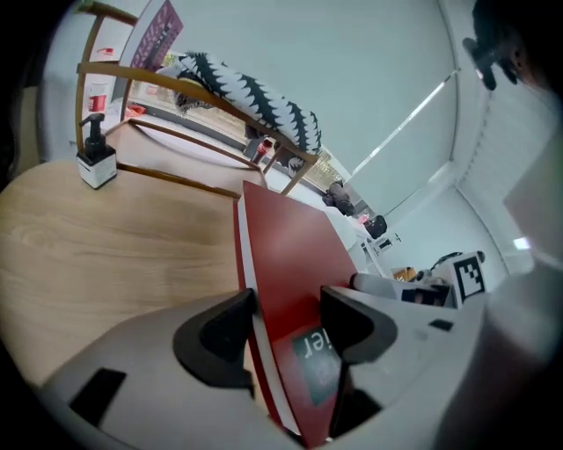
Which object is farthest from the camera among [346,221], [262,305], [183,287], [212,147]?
[346,221]

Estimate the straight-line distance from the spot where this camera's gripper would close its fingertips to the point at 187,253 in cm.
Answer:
21.2

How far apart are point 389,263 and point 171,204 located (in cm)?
386.4

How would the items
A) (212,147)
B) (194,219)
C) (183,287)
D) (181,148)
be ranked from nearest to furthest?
(183,287), (194,219), (181,148), (212,147)

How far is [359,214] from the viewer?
195.0cm

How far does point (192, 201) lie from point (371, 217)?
2598 mm

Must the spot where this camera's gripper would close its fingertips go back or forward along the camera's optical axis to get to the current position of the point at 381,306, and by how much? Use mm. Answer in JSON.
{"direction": "back", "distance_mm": 58}

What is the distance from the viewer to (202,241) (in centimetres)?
24.6

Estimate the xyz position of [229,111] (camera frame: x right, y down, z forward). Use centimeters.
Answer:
(-10.7, -22.7, 20.0)

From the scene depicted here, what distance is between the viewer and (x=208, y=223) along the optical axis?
0.918 ft

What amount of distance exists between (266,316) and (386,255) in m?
3.764

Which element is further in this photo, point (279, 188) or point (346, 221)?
point (346, 221)

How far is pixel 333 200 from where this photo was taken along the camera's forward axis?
47.99 inches

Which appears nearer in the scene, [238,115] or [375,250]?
[238,115]

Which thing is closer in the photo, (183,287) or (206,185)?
(183,287)

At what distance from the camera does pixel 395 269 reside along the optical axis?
2552 mm

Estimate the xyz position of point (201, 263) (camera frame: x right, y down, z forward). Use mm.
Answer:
(-154, 69, 218)

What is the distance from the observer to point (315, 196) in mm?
1207

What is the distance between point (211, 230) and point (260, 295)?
8.97 inches

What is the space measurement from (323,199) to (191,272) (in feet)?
4.169

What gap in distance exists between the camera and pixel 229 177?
0.481m

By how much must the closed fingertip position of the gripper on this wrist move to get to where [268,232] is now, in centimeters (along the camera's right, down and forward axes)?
(-2.4, -4.7, 2.6)

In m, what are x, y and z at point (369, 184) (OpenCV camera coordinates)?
(0.964, -0.475, 1.294)

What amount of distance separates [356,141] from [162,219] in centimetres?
120.8

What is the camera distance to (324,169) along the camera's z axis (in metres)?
1.262

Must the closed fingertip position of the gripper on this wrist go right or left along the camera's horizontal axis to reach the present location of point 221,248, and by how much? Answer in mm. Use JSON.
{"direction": "left", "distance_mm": 141}

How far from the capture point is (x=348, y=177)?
114.9cm
